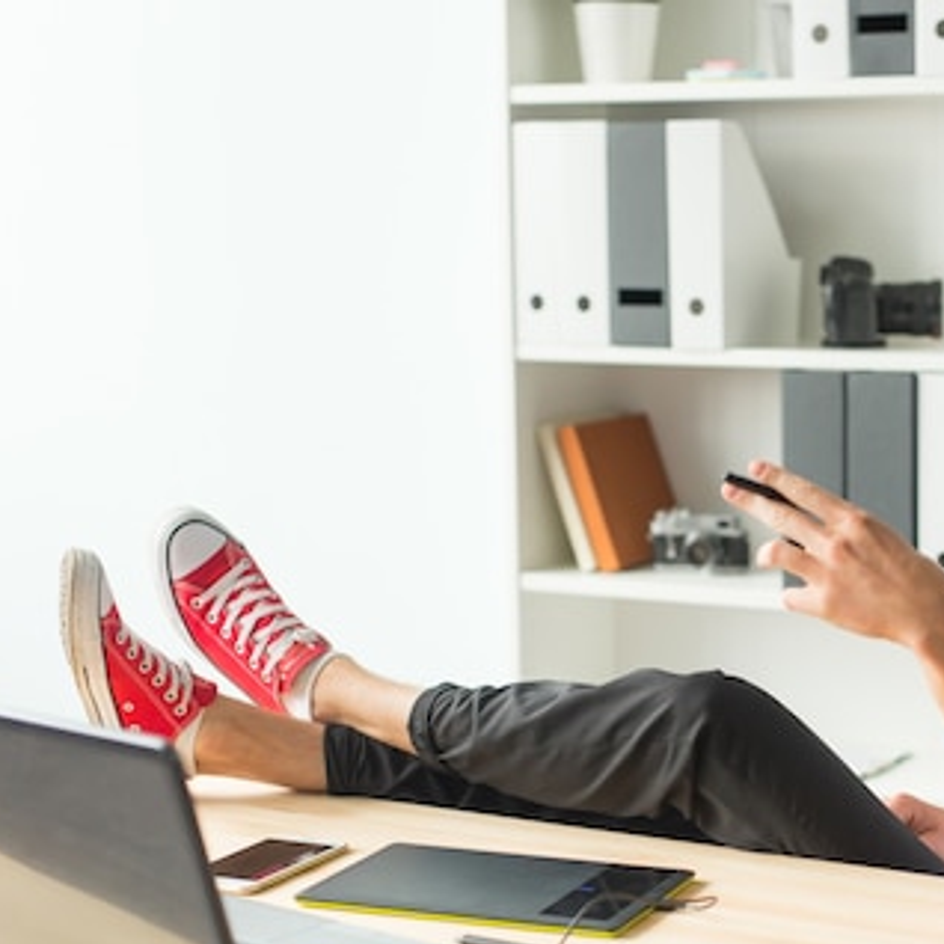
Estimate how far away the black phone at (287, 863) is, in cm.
207.0
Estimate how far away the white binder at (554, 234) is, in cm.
330.9
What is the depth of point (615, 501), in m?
3.48
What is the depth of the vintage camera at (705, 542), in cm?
346.9
